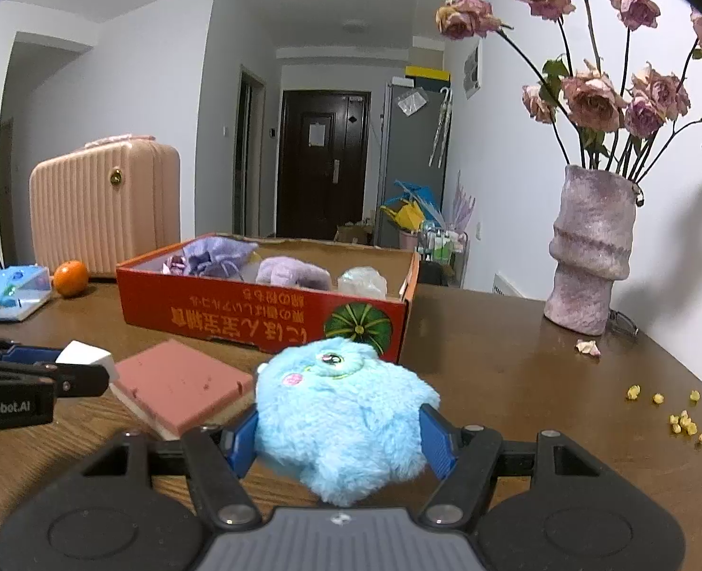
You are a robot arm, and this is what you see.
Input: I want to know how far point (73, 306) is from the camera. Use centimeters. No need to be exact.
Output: about 40 cm
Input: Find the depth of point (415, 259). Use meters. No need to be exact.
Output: about 0.45 m
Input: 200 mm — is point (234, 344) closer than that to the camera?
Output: no
